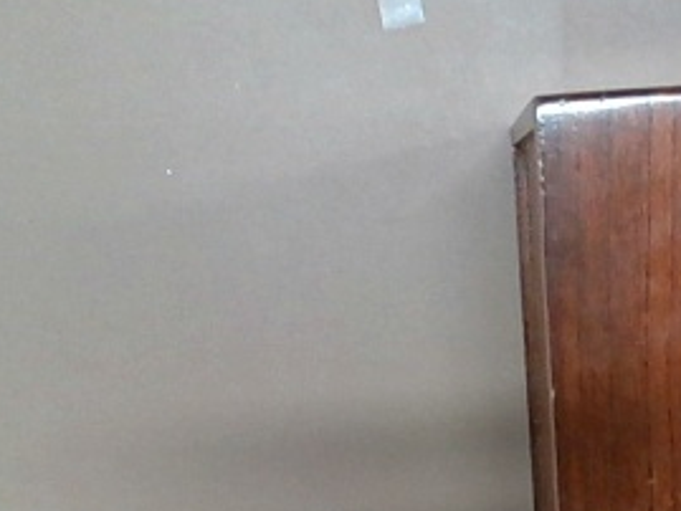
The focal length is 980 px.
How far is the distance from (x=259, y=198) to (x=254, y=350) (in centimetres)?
9.0

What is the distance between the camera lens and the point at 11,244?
1.976 ft

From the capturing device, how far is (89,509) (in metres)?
0.610

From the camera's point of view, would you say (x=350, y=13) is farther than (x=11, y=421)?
No

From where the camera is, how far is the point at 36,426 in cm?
61.0

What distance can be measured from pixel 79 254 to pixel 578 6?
32.1cm

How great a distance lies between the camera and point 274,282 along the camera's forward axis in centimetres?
58.7

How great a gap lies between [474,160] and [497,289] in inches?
2.99

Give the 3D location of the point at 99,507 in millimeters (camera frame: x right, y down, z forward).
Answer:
(-146, 155, 609)

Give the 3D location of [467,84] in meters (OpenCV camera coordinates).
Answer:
(0.073, -0.096, 0.566)

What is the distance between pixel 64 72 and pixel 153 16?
6.0 centimetres

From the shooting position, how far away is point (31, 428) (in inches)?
24.02

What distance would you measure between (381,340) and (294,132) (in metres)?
0.130

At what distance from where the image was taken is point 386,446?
1.923 ft

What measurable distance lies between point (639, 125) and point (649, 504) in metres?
0.146

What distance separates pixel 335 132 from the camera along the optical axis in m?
0.576

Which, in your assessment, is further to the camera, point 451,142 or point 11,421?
point 11,421

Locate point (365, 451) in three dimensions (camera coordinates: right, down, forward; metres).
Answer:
(0.016, 0.119, 0.588)

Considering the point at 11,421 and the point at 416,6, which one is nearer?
the point at 416,6

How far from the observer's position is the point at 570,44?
1.831 ft

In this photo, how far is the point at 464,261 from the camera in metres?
0.573
